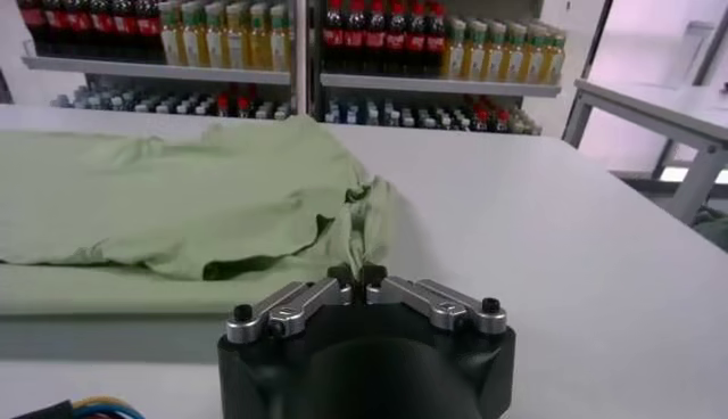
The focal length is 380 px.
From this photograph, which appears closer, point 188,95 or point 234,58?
point 234,58

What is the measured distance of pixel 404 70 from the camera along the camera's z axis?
53.03 inches

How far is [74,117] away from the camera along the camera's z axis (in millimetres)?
539

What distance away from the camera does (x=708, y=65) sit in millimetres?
1911

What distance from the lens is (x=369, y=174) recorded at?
1.447ft

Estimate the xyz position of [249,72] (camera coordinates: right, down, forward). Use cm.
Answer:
(-40.4, -48.1, 127.9)

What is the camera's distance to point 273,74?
128.7cm

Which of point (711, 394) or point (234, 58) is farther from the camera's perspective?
point (234, 58)

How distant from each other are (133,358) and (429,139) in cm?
46.4

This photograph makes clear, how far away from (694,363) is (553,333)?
8.5 cm

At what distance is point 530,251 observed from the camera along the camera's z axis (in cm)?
33.0

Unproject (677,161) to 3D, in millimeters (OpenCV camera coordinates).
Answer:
(1800, -307, 2178)

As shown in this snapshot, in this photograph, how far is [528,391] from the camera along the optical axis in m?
0.210

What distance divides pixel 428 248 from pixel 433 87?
1.137m

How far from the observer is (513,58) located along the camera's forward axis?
1323 mm

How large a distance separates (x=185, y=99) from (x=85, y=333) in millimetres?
1475

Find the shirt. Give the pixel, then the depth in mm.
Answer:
(181, 204), 344 mm

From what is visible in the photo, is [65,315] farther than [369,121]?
No
